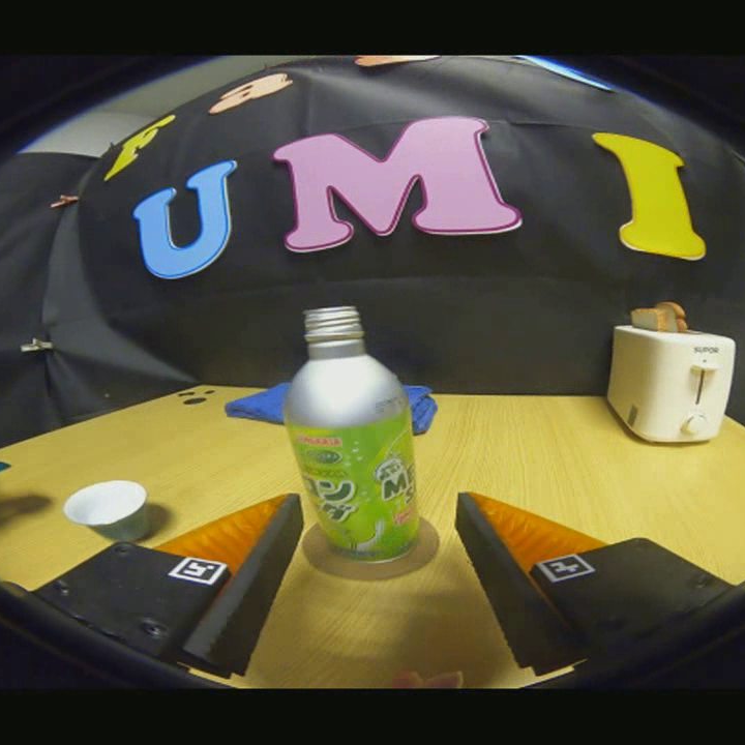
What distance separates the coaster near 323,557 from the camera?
roughly 19 cm

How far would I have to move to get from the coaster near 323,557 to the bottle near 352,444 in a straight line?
roughly 11 cm

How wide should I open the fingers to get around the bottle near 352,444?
roughly 6 cm

